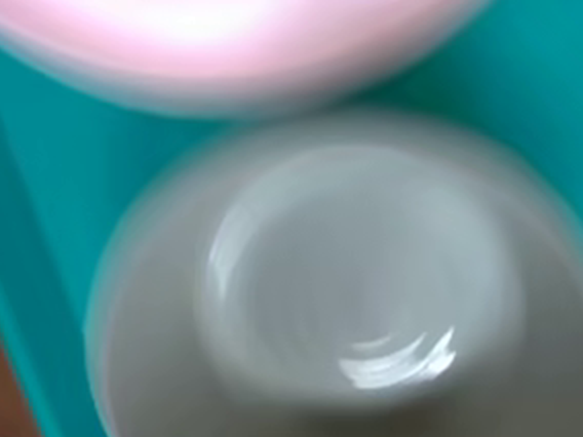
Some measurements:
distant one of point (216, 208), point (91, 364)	point (91, 364)
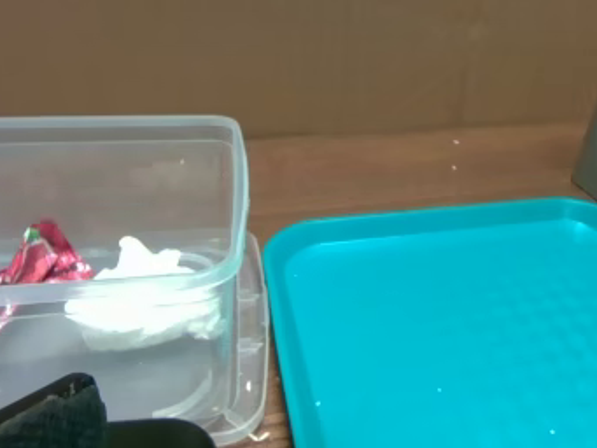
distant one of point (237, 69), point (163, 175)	point (237, 69)
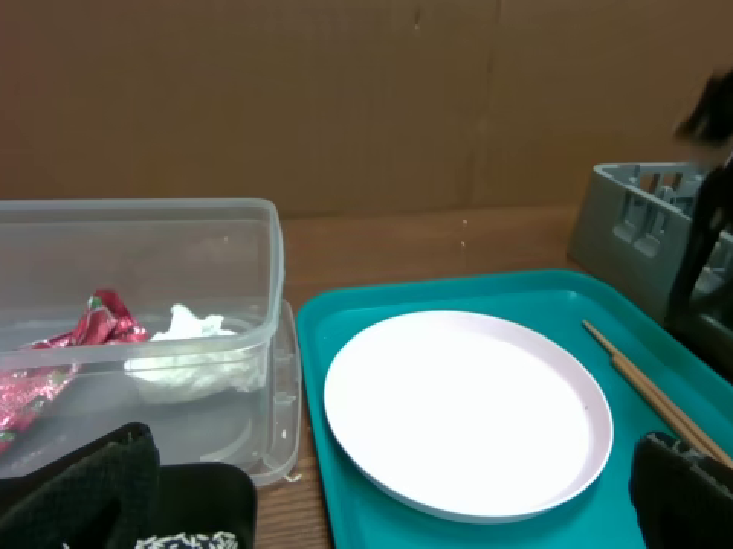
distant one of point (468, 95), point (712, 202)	point (468, 95)
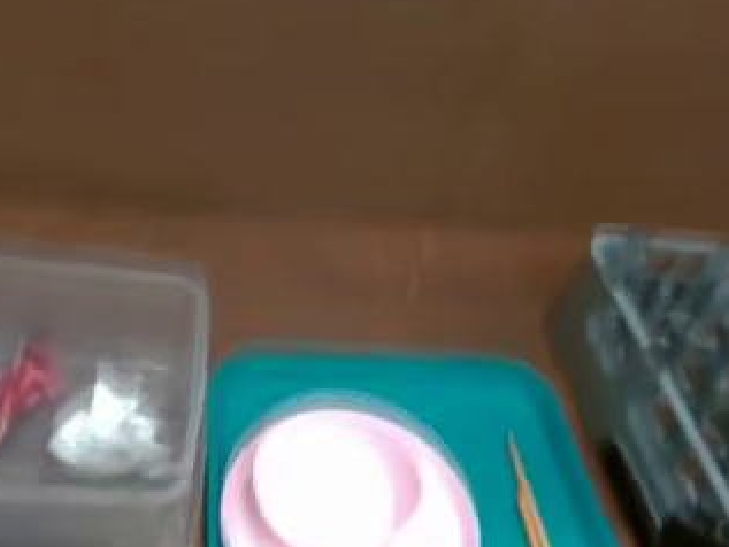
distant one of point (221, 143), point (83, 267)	point (221, 143)
